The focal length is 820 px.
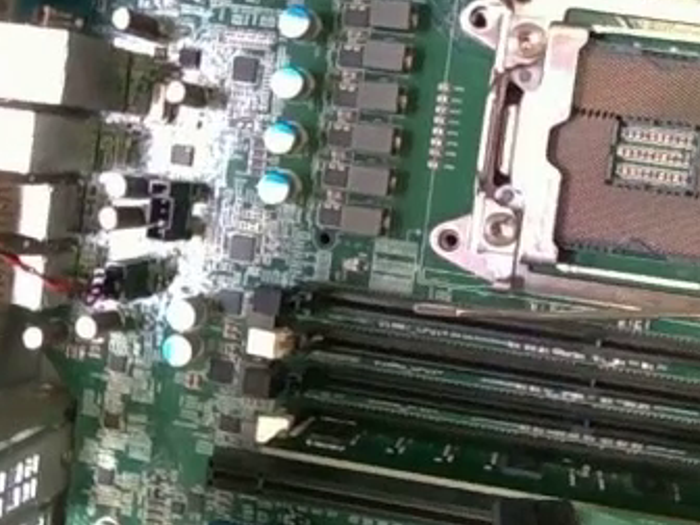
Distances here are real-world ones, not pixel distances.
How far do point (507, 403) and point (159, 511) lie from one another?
0.101 m

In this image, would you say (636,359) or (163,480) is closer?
(636,359)

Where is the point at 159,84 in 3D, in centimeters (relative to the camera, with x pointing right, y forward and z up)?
(-4.9, 22.0, 4.7)

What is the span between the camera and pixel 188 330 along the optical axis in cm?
22.2

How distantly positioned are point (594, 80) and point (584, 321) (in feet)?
0.197

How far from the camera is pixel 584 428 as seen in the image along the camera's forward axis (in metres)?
0.200

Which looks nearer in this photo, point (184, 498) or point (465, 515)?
point (465, 515)

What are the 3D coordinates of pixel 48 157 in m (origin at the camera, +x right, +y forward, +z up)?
(-0.072, 0.211, 0.026)

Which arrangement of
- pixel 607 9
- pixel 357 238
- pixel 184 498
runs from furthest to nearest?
pixel 184 498, pixel 357 238, pixel 607 9

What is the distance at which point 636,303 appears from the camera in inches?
7.72

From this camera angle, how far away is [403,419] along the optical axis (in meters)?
0.215

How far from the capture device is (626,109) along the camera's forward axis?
19.1cm

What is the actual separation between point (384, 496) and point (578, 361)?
60 millimetres

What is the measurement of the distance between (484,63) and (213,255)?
87 mm

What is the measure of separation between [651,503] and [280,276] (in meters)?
0.107

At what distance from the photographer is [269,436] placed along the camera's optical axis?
0.669ft

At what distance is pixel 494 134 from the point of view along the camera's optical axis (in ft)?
0.645

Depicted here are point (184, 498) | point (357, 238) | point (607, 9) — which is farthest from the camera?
point (184, 498)

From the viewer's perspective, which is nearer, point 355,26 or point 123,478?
point 355,26

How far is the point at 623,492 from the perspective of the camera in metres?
0.183

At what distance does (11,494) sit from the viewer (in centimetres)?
22.0

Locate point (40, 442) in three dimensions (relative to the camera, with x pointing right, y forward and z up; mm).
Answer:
(-79, 228, -46)

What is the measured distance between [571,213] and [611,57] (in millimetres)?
39
